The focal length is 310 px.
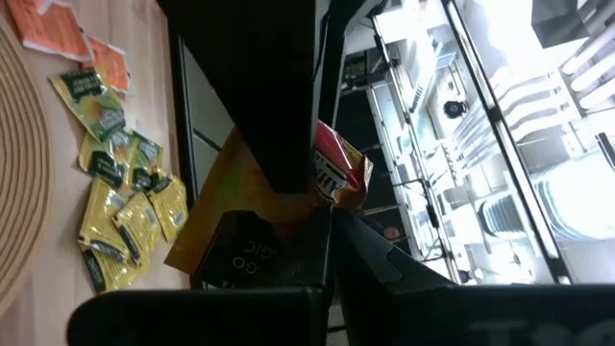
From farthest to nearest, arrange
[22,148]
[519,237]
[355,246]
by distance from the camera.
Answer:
[519,237]
[22,148]
[355,246]

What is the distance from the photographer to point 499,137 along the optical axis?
7.719 ft

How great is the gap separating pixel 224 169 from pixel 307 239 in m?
0.048

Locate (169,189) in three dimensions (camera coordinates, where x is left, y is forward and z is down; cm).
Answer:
(18.6, 42.6, 2.6)

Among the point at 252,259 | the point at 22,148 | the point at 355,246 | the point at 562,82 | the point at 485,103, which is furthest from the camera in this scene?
the point at 485,103

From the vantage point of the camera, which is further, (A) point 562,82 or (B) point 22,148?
(A) point 562,82

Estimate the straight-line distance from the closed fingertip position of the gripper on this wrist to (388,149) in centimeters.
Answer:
419.2

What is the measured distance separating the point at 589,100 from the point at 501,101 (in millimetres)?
616

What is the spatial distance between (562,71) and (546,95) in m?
0.197

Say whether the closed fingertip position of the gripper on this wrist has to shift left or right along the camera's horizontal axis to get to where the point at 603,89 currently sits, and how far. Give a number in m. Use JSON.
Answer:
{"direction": "right", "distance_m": 1.871}

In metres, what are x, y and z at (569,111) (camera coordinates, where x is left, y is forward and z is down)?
(-1.869, 2.191, -0.413)

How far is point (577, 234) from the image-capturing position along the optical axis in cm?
225.2

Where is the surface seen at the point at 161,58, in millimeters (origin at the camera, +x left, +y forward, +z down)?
(240, 518, -187)

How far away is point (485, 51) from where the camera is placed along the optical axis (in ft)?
8.995

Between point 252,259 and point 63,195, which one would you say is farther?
point 63,195

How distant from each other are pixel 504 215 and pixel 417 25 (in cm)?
274.9

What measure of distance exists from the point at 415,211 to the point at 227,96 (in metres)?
4.049

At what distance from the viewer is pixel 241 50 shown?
0.083 metres

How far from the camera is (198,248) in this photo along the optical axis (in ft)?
0.359

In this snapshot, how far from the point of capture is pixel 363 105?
4.433 meters

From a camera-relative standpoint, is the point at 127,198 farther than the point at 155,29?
No

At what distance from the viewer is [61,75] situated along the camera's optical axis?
0.307 m

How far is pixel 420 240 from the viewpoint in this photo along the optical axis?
375.0 centimetres

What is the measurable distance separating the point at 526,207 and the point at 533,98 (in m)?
0.870

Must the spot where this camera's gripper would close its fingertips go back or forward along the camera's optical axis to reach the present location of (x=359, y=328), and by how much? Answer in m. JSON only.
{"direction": "back", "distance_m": 0.035}

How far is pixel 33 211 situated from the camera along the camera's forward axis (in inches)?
9.76

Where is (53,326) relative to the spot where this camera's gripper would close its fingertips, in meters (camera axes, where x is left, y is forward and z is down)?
(0.209, 0.134, 0.104)
